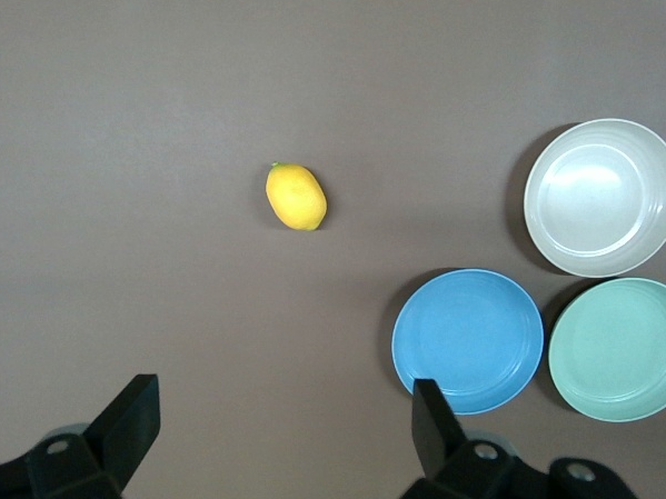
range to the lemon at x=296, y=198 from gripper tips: 35 cm.
